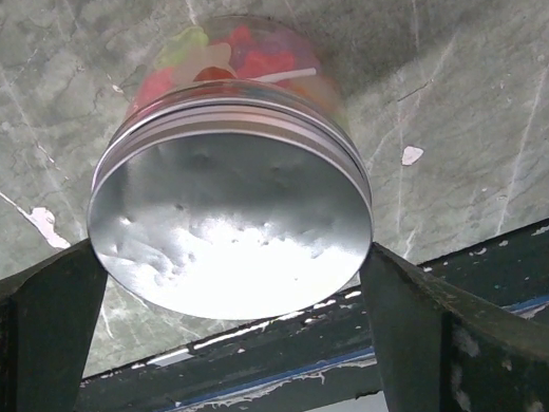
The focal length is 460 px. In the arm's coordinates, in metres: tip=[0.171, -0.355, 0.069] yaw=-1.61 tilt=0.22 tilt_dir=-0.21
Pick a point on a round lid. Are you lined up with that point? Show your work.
Round lid: at (228, 218)
Where the gripper would land: (232, 247)
Error right in the image ≈ -0.001 m
Error up in the image ≈ 0.024 m
Image right, in the arm's axes = (cos(yaw), sin(yaw)) = (cos(-1.61), sin(-1.61)) = (-0.039, -0.999)
Image up, in the arm's axes = (-sin(yaw), cos(yaw)) = (0.999, -0.039)
Move = error right * image right + error up * image up = -0.001 * (-0.039, -0.999) + 0.024 * (0.999, -0.039) = (0.024, 0.000) m
Goal = tip + move = (0.171, -0.355) + (0.024, 0.000) = (0.195, -0.355) m
Distance to move = sqrt(0.024^2 + 0.000^2) = 0.024 m
Lined up (within 0.02 m)? 0.024 >= 0.02, so no
